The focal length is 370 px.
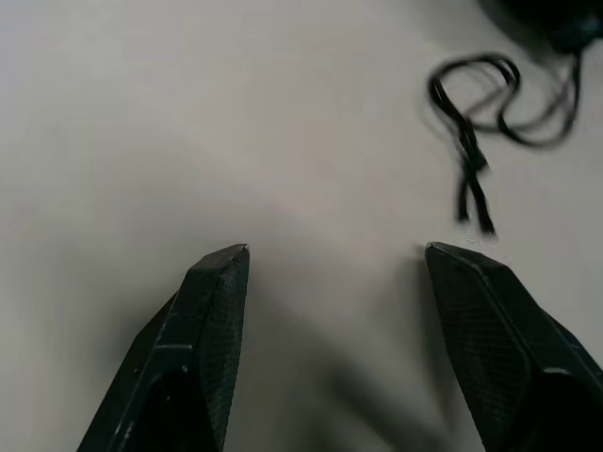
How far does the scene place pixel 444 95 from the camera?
13.5cm

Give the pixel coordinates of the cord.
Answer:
[476,113]

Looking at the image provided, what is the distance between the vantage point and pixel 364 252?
0.343 feet

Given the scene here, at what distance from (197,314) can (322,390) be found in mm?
41

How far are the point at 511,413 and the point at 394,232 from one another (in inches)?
2.20

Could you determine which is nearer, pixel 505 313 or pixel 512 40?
pixel 505 313

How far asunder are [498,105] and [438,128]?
0.024 meters

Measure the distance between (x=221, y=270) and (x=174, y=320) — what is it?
1.7 cm

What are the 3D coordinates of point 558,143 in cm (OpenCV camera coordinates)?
(8.8, -2.9, 12.6)

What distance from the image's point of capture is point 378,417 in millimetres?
88

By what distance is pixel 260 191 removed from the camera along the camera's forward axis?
0.111 m

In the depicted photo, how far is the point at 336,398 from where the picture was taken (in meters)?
0.089

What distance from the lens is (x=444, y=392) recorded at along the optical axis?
0.090 meters

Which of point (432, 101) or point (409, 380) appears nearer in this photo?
point (409, 380)

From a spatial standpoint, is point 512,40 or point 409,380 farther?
point 512,40

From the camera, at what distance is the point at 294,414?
87 millimetres

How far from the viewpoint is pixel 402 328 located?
96 millimetres

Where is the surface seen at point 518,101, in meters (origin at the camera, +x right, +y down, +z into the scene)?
(0.078, -0.045, 0.132)
